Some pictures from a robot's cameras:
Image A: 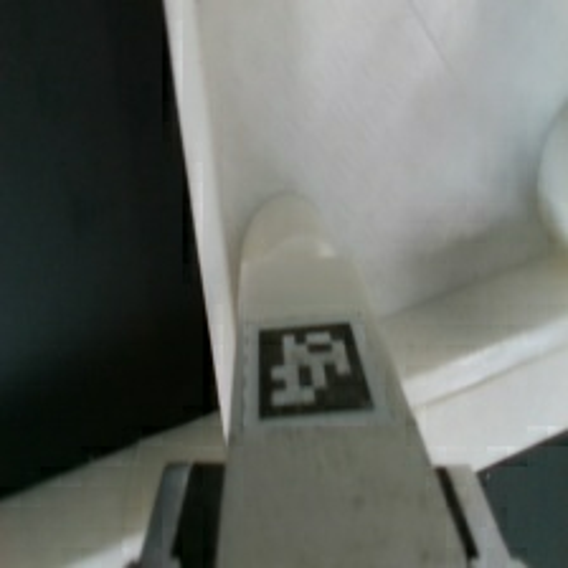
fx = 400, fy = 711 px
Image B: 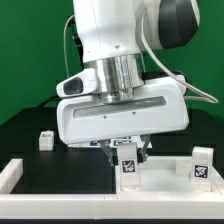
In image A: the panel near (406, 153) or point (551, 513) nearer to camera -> panel near (406, 153)
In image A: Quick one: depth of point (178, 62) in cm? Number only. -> 9.9
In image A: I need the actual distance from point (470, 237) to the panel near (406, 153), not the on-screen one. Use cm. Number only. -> 3.4
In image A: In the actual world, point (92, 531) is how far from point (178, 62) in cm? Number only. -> 8.8
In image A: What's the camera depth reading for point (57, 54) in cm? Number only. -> 11.8
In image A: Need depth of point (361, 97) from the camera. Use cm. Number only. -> 13.7
